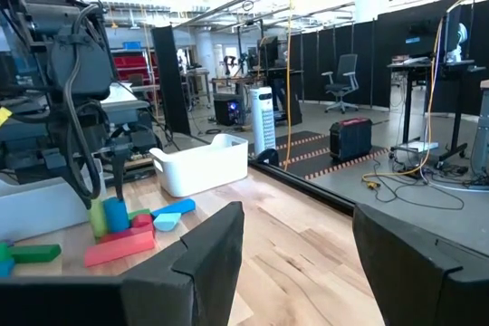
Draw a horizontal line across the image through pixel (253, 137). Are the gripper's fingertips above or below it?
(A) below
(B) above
(A) below
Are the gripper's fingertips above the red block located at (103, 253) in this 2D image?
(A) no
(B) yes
(B) yes
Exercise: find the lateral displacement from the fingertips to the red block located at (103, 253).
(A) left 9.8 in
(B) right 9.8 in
(A) left 9.8 in
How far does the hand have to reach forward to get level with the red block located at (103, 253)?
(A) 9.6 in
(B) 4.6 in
(A) 9.6 in
